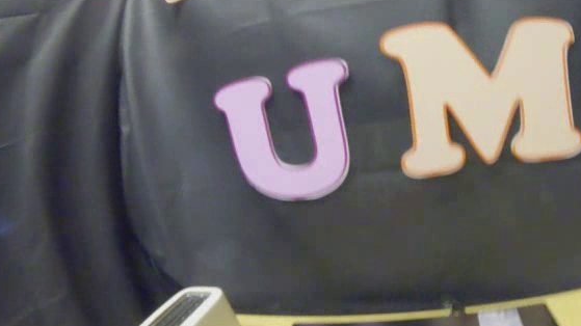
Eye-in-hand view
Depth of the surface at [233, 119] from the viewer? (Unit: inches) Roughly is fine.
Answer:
That's 28 in.
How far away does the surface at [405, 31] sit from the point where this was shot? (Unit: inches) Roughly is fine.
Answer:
About 21 in from the camera.
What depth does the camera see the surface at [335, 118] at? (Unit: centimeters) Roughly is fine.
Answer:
It's about 63 cm away.
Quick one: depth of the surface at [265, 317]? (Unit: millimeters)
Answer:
About 782 mm.
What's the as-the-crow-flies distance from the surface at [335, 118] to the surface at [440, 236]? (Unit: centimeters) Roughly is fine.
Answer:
My estimate is 33 cm.
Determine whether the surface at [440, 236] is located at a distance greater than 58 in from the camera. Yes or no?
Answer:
no
